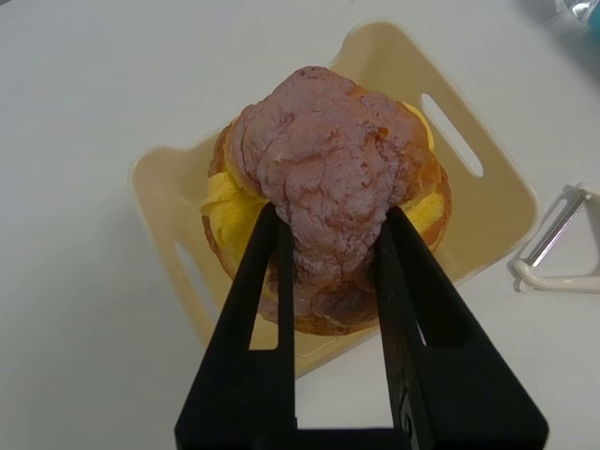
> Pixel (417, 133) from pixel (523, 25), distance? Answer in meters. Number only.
0.252
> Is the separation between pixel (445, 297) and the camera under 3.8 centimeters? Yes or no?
No
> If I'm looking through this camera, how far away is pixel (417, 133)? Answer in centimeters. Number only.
11.4
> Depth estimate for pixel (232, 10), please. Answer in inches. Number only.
13.5
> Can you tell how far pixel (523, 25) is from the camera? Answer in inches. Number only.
12.1
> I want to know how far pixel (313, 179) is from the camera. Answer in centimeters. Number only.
10.4
